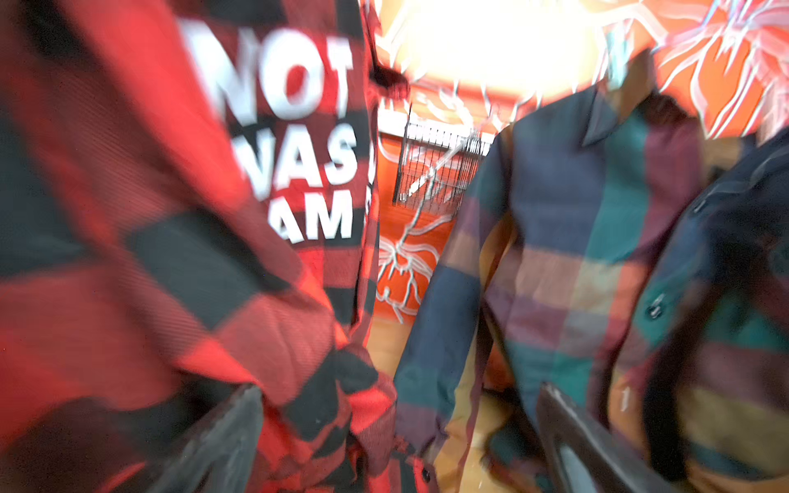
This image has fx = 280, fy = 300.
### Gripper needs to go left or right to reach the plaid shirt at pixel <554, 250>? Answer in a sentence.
The side of the gripper that the plaid shirt at pixel <554, 250> is on is the right.

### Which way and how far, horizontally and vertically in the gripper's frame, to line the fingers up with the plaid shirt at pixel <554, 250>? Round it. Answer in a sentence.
The alignment correction needed for the plaid shirt at pixel <554, 250> in gripper coordinates is 6 inches to the right and 2 inches down.

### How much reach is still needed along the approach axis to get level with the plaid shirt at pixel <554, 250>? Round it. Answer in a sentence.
The along-axis distance from the fingertips to the plaid shirt at pixel <554, 250> works out to 7 inches.

